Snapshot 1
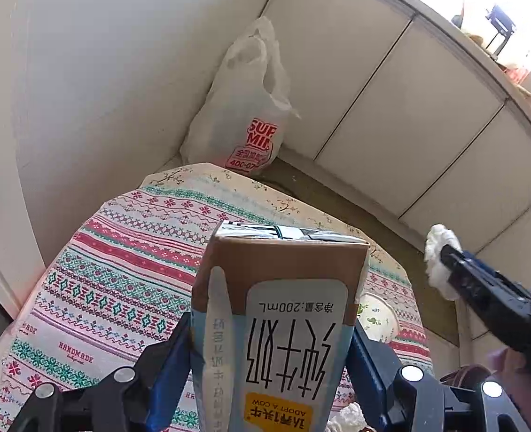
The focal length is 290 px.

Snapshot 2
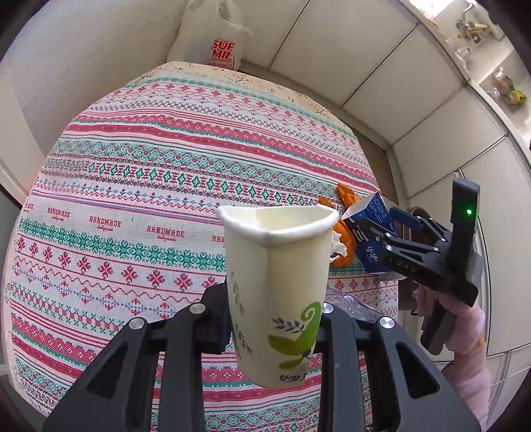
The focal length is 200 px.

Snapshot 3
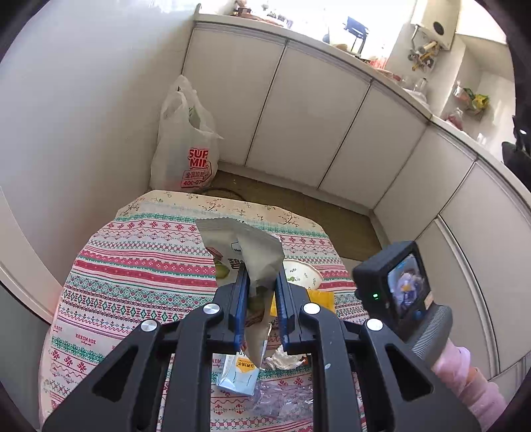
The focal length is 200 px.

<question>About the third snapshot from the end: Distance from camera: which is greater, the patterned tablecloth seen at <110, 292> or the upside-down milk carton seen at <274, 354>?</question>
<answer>the patterned tablecloth</answer>
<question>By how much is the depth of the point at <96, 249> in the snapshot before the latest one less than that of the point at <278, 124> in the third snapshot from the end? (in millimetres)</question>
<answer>660 millimetres</answer>
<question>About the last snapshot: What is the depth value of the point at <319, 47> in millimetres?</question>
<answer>approx. 580 millimetres</answer>
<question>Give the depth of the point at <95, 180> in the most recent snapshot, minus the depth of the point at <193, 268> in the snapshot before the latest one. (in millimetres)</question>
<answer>222 millimetres</answer>
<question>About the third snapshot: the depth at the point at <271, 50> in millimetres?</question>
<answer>approx. 617 millimetres</answer>
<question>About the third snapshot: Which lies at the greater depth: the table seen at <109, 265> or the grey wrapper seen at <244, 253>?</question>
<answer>the table</answer>
